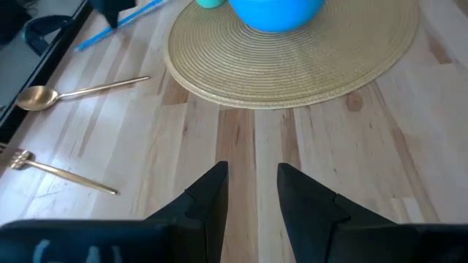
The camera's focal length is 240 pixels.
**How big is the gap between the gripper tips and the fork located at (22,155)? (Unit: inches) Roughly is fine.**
15 in

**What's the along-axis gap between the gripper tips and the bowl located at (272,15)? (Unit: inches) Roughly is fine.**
9 in

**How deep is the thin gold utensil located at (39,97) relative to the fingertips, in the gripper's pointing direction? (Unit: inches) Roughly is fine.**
11 in

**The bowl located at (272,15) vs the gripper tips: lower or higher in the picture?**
Higher

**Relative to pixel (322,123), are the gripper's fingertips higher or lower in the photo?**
Lower

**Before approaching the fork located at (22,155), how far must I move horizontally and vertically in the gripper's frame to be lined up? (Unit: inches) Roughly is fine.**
Left 12 in and down 3 in

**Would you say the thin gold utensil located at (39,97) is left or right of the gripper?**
Left

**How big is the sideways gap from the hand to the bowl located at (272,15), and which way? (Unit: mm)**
Right 36 mm

